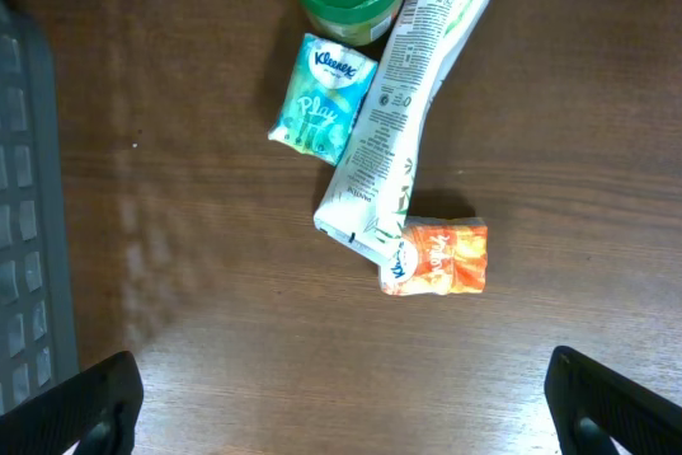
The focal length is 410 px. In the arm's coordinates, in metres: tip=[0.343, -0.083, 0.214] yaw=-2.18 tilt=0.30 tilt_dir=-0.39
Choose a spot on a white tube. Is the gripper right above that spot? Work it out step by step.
White tube: pixel (394, 137)
Where the gripper would land: (364, 232)
Gap right in the image: about 0.018 m
Gap up in the image: about 0.063 m
Image right, in the arm's axes = (cos(yaw), sin(yaw)) = (cos(-2.18), sin(-2.18)) = (-0.572, -0.820)
Image up, in the arm's axes = (-sin(yaw), cos(yaw)) = (0.820, -0.572)
Move = gap right * image right + gap up * image up = 0.018 * (-0.572, -0.820) + 0.063 * (0.820, -0.572) = (0.041, -0.051) m
Goal = tip + move = (0.343, -0.083) + (0.041, -0.051) = (0.384, -0.134) m
Length of the move = sqrt(0.041^2 + (-0.051)^2) = 0.065 m
Lined up (within 0.02 m)? 0.065 >= 0.02, so no
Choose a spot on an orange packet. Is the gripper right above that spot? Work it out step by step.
Orange packet: pixel (437, 258)
Where the gripper would land: (364, 232)
Gap right in the image: about 0.051 m
Gap up in the image: about -0.019 m
Image right, in the arm's axes = (cos(yaw), sin(yaw)) = (cos(-2.18), sin(-2.18)) = (-0.572, -0.820)
Image up, in the arm's axes = (-sin(yaw), cos(yaw)) = (0.820, -0.572)
Move = gap right * image right + gap up * image up = 0.051 * (-0.572, -0.820) + (-0.019) * (0.820, -0.572) = (-0.045, -0.031) m
Goal = tip + move = (0.343, -0.083) + (-0.045, -0.031) = (0.298, -0.114) m
Length of the move = sqrt((-0.045)^2 + (-0.031)^2) = 0.055 m
Lined up (within 0.02 m)? 0.055 >= 0.02, so no
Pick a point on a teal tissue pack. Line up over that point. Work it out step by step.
Teal tissue pack: pixel (323, 109)
Where the gripper would land: (364, 232)
Gap right in the image: about -0.029 m
Gap up in the image: about 0.081 m
Image right, in the arm's axes = (cos(yaw), sin(yaw)) = (cos(-2.18), sin(-2.18)) = (-0.572, -0.820)
Image up, in the arm's axes = (-sin(yaw), cos(yaw)) = (0.820, -0.572)
Move = gap right * image right + gap up * image up = -0.029 * (-0.572, -0.820) + 0.081 * (0.820, -0.572) = (0.083, -0.023) m
Goal = tip + move = (0.343, -0.083) + (0.083, -0.023) = (0.426, -0.106) m
Length of the move = sqrt(0.083^2 + (-0.023)^2) = 0.086 m
Lined up to begin with (within 0.02 m)? 0.086 >= 0.02, so no
